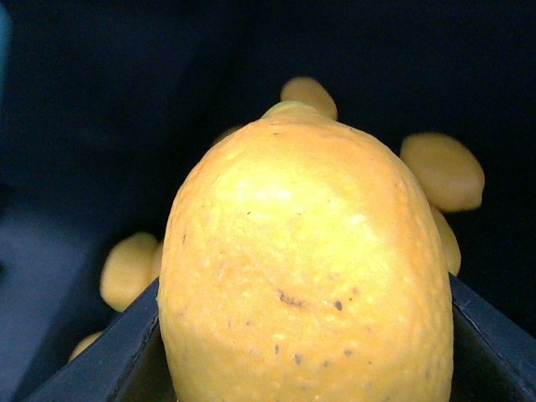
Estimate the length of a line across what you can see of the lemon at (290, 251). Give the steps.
Actual size ≈ 5.4 cm
Endpoints: (163, 251), (442, 251)
Apparent size = 442 - 163 = 279 px
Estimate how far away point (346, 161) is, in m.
0.066
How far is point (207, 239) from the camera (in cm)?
6.5
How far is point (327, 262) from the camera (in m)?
0.061
